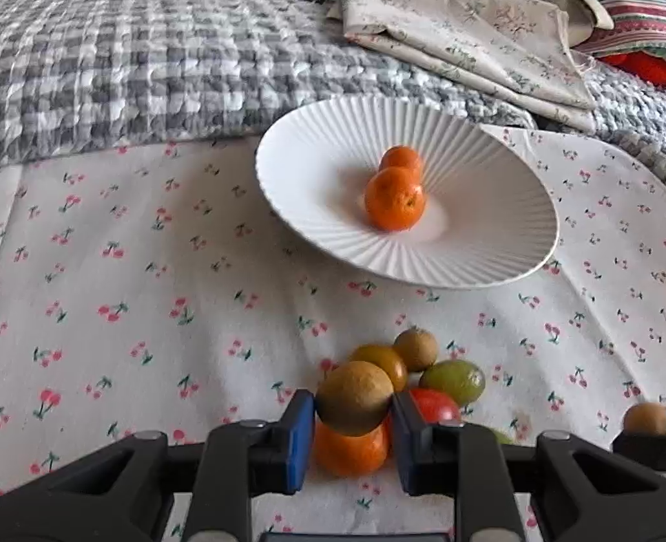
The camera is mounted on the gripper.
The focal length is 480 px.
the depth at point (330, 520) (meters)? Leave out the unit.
0.197
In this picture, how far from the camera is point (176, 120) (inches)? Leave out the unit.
14.1
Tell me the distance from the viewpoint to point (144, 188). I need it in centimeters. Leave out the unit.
32.7
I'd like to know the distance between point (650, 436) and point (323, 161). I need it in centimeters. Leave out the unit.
28.2
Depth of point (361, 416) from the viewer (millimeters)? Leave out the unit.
139
